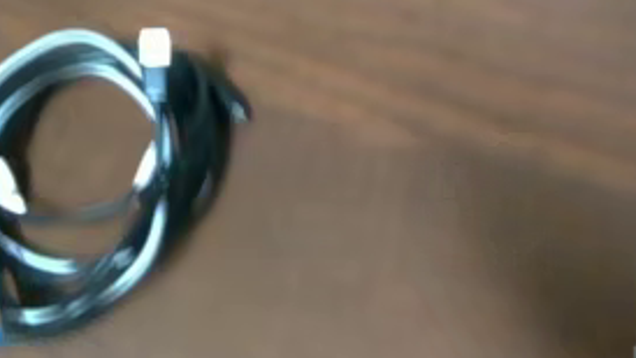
camera range to the spot at pixel column 588, row 15: 14 inches
distance camera to the spot at pixel column 286, row 112: 15 inches
the spot at pixel column 405, row 138 z distance from camera: 14 inches
the spot at pixel column 117, row 149 → the spot at pixel column 405, row 138 length: 6 inches
the spot at pixel column 511, row 84 depth: 14 inches
the spot at pixel column 453, row 70 camera depth: 14 inches
